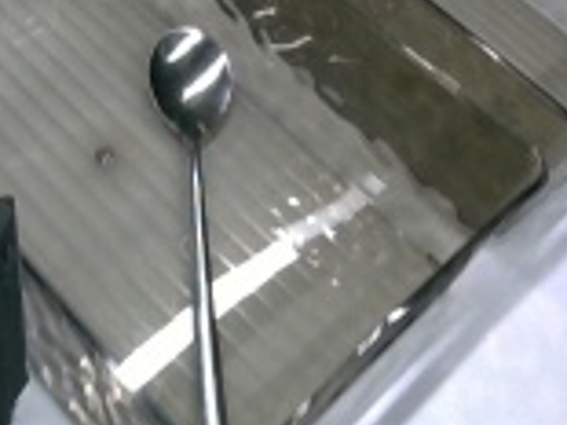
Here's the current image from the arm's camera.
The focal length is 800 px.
The range from the camera to the spot at (x=532, y=401) is 30.3 cm.
The spot at (x=334, y=320) sits 30.0 cm from the camera.
By my estimate, the spot at (x=239, y=60) is 35.5 cm from the camera.
The range from the camera to the spot at (x=213, y=67) is 33.0 cm.
Measured from the camera, the farther of the spot at (x=246, y=5) and the spot at (x=213, y=338) is the spot at (x=246, y=5).
The z-distance from the camera to the spot at (x=554, y=104) is 27.8 cm.
